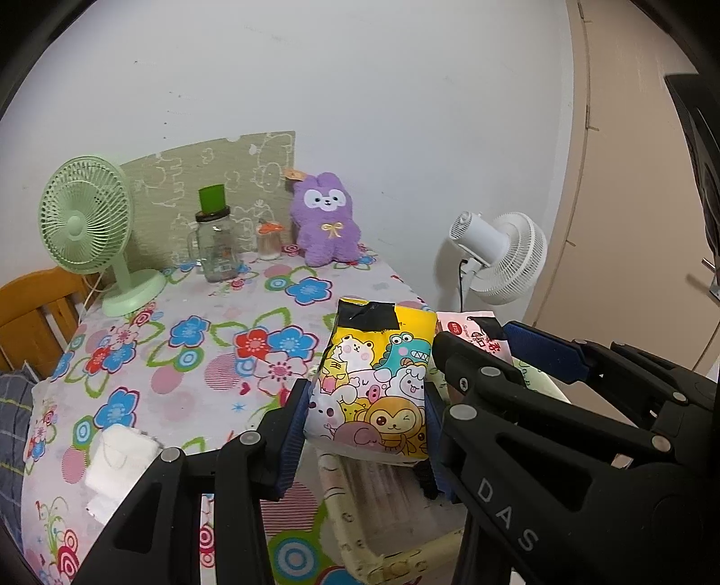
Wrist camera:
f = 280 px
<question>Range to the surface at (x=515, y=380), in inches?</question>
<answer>3.3 inches.</answer>
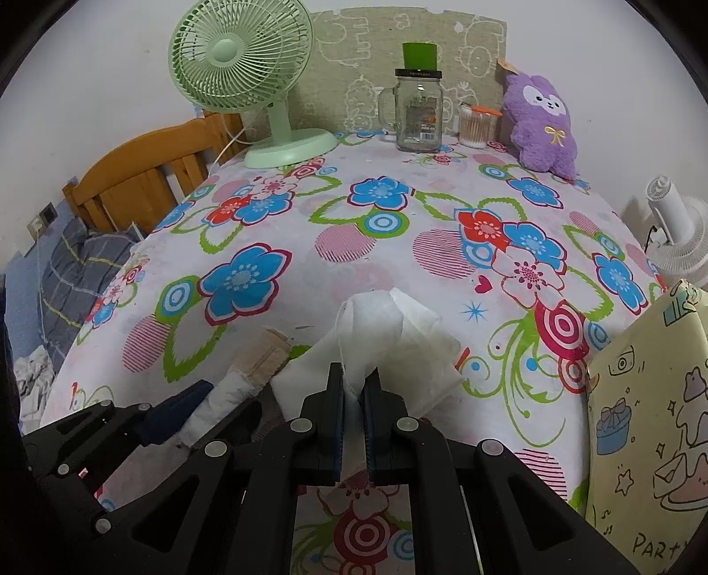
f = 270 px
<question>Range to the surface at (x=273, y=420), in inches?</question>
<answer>5.5 inches.</answer>
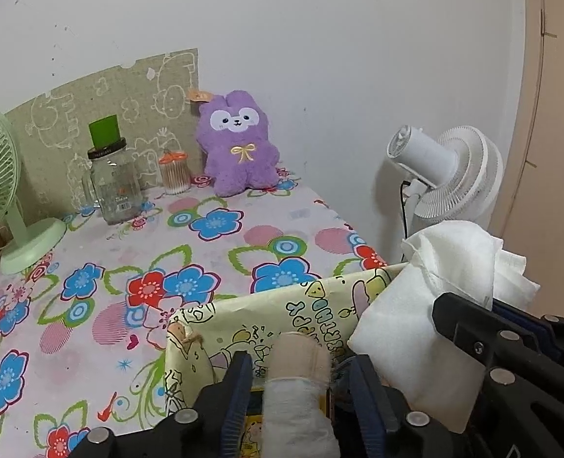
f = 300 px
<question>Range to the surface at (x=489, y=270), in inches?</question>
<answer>4.3 inches.</answer>
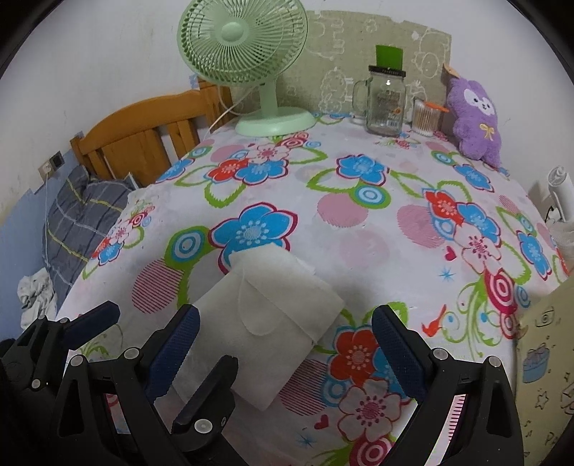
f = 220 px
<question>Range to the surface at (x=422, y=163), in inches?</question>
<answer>11.3 inches.</answer>
